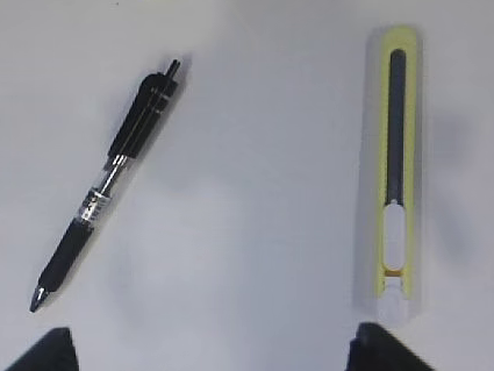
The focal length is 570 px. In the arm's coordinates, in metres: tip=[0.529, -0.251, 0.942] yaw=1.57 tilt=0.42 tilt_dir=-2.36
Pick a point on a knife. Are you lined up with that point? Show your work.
Knife: pixel (396, 175)
Where the gripper would land: (299, 235)
Gap right in the image ≈ 0.041 m
Gap up in the image ≈ 0.029 m
Image right, in the arm's axes = (cos(yaw), sin(yaw)) = (cos(1.57), sin(1.57)) = (0.001, 1.000)
Image up, in the arm's axes = (-sin(yaw), cos(yaw)) = (-1.000, 0.001)
Move = gap right × image right + gap up × image up = 0.041 × (0.001, 1.000) + 0.029 × (-1.000, 0.001) = (-0.029, 0.041) m
Goal = tip + move = (0.529, -0.251) + (-0.029, 0.041) = (0.500, -0.210) m
Distance to move = √((-0.029)² + 0.041²) = 0.050 m
Lined up (within 0.02 m)? 0.050 ≥ 0.02, so no
